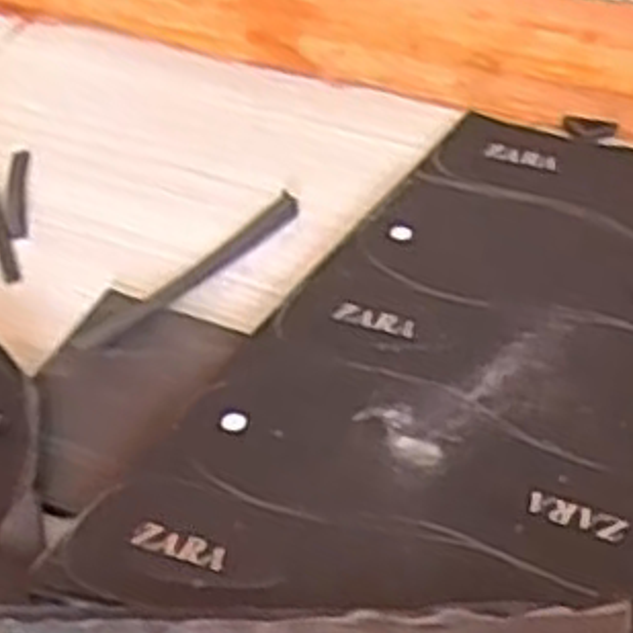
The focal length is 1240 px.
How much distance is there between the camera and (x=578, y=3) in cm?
78.8

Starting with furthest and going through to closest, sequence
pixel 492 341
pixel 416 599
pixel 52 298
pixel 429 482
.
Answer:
1. pixel 52 298
2. pixel 492 341
3. pixel 429 482
4. pixel 416 599

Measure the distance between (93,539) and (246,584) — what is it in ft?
0.253

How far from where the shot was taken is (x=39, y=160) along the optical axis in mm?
835

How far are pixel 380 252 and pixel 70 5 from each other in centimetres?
37.7

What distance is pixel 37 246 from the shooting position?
782 millimetres

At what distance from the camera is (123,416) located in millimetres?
658

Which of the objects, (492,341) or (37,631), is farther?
(492,341)

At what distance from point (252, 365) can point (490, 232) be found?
16.7cm

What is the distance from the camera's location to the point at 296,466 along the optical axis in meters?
0.574

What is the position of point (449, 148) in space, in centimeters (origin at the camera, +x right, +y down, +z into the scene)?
(8.3, -10.4, 77.3)

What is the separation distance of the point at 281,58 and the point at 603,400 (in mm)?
400

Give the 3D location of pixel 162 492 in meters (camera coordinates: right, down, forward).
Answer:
(-0.070, 0.081, 0.570)

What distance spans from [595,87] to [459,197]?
0.124 m

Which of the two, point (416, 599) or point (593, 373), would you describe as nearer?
point (416, 599)

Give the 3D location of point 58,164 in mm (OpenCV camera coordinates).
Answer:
(-166, -97, 830)

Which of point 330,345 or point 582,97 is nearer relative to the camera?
point 330,345

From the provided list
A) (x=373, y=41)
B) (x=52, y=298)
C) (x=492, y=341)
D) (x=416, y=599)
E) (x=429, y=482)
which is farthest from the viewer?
(x=373, y=41)

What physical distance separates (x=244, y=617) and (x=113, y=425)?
187 millimetres

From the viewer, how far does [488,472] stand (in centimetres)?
55.1

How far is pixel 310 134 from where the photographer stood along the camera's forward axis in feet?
2.688

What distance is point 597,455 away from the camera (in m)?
0.550

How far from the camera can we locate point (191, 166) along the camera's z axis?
815 millimetres
